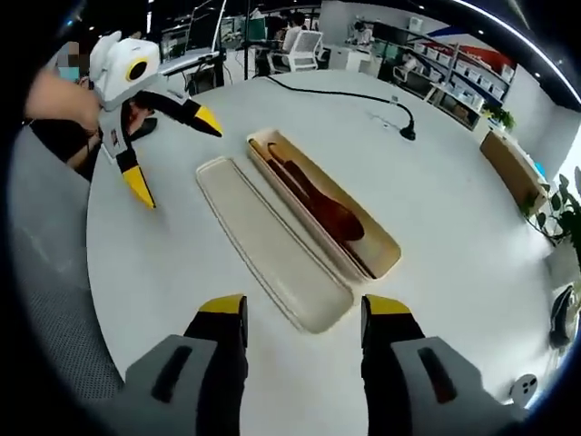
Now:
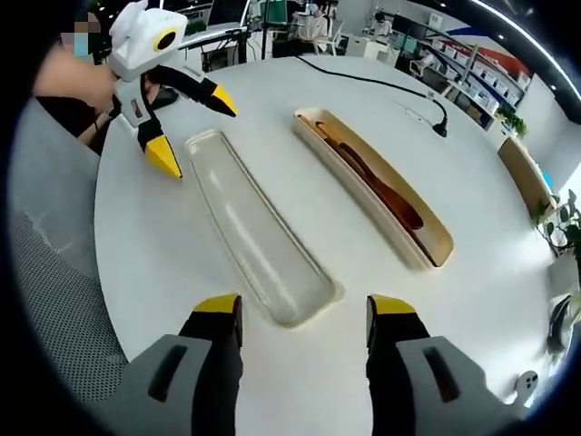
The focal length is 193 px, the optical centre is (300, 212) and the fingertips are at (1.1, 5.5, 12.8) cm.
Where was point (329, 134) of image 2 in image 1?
[278, 155]
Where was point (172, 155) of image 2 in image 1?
[144, 186]
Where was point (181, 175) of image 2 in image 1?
[154, 205]
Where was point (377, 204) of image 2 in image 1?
[311, 220]
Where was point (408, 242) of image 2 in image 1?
[342, 255]
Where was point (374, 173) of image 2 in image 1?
[317, 187]
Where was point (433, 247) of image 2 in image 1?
[374, 258]
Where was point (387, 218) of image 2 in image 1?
[320, 233]
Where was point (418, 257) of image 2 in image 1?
[354, 270]
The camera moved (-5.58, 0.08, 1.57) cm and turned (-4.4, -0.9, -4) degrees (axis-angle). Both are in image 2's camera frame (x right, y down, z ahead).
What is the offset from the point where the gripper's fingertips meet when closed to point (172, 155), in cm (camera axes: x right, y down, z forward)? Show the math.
In image 1: (144, 186)
Lens distortion: too large to triangulate
Depth by eye ≈ 14.7 cm
Right of the camera ≈ -12.2 cm
Down from the camera ≈ -5.4 cm
Offset = (right, down, depth) - fingertips = (-12.2, -5.4, 14.7) - (1.1, 5.5, 12.8) = (-13.3, -10.9, 1.9) cm
Between the fingers? no
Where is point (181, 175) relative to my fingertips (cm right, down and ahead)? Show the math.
In image 1: (154, 205)
Lens distortion: too large to triangulate
Depth by eye ≈ 15.9 cm
Right of the camera ≈ -11.6 cm
Down from the camera ≈ -3.6 cm
Offset = (right, down, depth) - fingertips = (-11.6, -3.6, 15.9) - (1.1, 5.5, 12.8) = (-12.7, -9.1, 3.1) cm
Between the fingers? no
